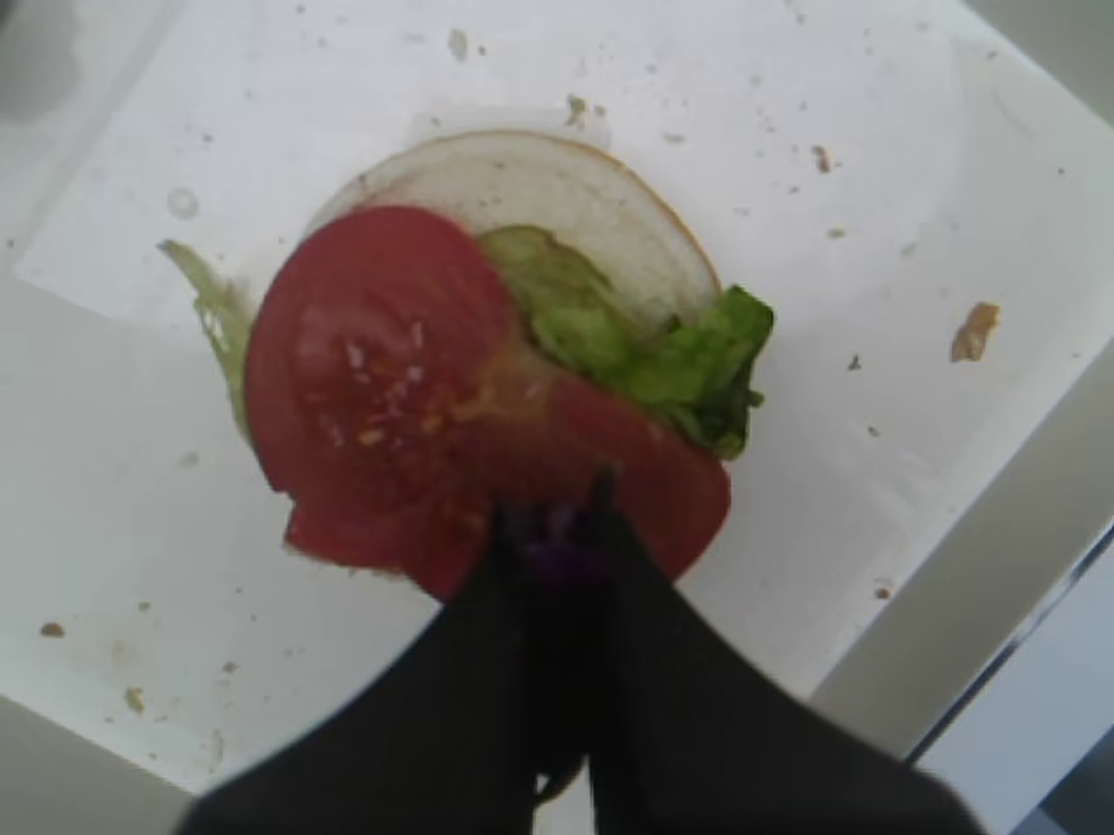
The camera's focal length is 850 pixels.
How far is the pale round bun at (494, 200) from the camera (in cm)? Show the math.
Physical span: about 6.2 cm
Edges: (373, 167), (705, 258)
Span in pixels = sqrt((705 - 373)^2 + (258 - 167)^2) = 344 px
Depth = focal length * physical span / span in pixels = 850 * 6.2 / 344 = 15.3 cm
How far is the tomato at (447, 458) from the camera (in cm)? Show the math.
Physical span: about 5.0 cm
Edges: (350, 566), (539, 357)
Span in pixels = sqrt((539 - 350)^2 + (566 - 357)^2) = 282 px
Depth = focal length * physical span / span in pixels = 850 * 5.0 / 282 = 15.1 cm
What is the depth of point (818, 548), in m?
0.19
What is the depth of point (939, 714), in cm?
17.6
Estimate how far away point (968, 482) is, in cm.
18.7
